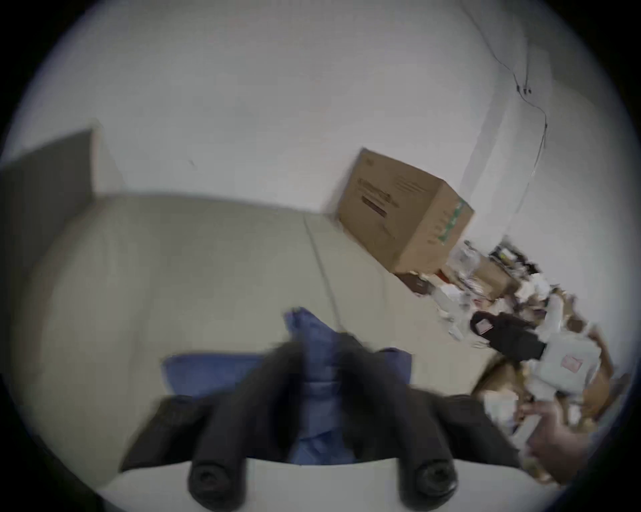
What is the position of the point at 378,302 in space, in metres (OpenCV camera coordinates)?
(0.204, 0.162, 0.646)

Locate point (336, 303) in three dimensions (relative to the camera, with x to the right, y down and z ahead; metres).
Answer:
(0.047, 0.144, 0.569)

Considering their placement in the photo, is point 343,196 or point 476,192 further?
point 476,192

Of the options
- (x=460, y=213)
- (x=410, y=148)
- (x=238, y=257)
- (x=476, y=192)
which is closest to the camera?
(x=238, y=257)

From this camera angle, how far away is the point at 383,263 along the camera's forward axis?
93.5 centimetres

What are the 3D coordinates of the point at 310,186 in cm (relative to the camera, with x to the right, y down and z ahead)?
(-6.4, -42.7, 109.6)

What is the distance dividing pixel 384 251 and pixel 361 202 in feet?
1.14

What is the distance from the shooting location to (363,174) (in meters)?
1.07

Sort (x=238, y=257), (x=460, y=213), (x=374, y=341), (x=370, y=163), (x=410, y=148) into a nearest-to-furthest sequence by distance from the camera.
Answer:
1. (x=374, y=341)
2. (x=238, y=257)
3. (x=460, y=213)
4. (x=370, y=163)
5. (x=410, y=148)

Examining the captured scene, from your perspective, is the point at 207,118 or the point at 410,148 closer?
the point at 207,118

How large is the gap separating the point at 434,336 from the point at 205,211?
1.10 m

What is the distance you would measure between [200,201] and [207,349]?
82.2 centimetres

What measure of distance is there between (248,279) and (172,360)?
317 mm

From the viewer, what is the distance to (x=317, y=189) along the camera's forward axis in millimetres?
1127

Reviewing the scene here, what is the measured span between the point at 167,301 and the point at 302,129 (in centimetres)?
97.4

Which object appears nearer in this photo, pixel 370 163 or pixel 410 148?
pixel 370 163

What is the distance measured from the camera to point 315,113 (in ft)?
2.71

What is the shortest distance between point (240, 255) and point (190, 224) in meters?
0.28

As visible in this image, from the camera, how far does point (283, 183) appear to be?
1.01 meters

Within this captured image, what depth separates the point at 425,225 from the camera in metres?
0.77

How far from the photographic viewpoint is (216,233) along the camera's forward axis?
2.164 ft

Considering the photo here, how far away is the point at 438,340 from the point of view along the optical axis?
0.56m

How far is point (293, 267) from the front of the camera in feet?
2.14
